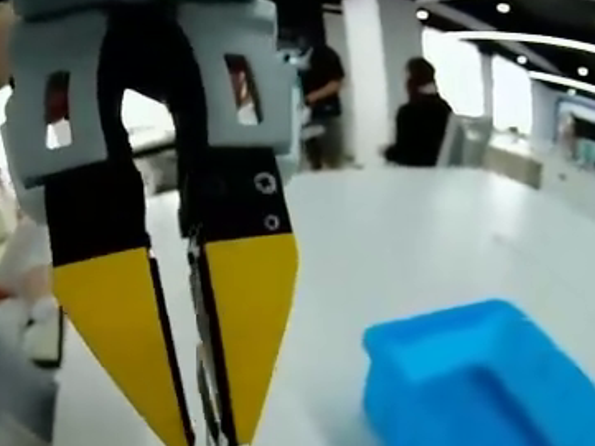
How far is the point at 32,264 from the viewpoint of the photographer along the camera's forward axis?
0.706 metres

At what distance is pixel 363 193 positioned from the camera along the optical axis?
0.656 m

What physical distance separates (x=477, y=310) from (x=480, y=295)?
0.135 meters

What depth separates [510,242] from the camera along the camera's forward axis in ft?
1.532

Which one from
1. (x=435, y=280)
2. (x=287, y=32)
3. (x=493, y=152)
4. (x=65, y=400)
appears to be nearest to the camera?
(x=65, y=400)

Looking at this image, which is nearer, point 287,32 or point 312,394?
point 312,394

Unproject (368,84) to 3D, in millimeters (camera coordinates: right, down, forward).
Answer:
(835, -1579, 3670)

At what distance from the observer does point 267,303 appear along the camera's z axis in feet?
0.249

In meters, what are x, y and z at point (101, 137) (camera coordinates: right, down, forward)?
(-0.044, -0.023, 0.072)

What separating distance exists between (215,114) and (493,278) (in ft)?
1.231

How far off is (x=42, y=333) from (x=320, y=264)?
63.8cm

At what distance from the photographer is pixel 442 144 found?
154.9 cm

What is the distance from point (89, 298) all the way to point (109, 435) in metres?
0.156

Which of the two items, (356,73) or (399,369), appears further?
(356,73)

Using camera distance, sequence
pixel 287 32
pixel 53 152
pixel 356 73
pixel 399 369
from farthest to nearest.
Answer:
pixel 356 73
pixel 287 32
pixel 399 369
pixel 53 152

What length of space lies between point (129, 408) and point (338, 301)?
0.641 ft

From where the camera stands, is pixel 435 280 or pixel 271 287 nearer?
pixel 271 287

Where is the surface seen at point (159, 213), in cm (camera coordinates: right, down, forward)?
(-23.3, -2.3, 56.5)

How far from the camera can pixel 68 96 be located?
0.235 ft

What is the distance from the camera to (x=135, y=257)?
67 millimetres

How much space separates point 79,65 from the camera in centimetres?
7.3

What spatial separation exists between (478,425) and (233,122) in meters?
0.211

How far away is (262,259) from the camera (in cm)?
7.7
